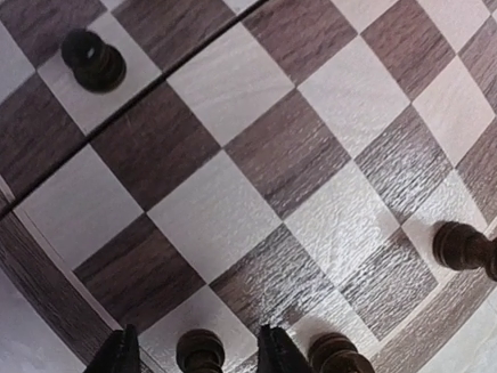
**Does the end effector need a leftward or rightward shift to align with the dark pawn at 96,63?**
left

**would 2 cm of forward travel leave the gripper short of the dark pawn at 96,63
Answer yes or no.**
Yes.

